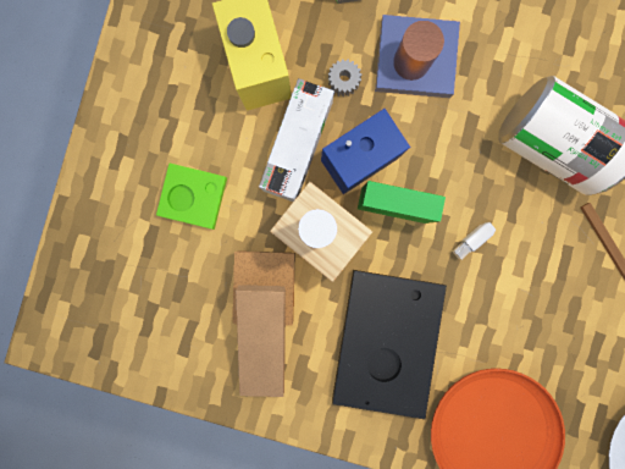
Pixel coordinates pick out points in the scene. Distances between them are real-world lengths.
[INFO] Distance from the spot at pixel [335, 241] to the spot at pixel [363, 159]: 8.2 cm
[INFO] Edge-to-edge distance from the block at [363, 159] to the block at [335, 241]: 1.7 cm
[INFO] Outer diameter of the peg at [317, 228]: 3.1 cm
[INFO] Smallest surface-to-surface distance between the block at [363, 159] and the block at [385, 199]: 0.4 cm
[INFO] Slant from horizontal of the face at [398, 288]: 0 degrees
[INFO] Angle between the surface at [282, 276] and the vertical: 90 degrees
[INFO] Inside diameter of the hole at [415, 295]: 1.1 cm
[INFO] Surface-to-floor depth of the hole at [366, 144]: 0.7 cm
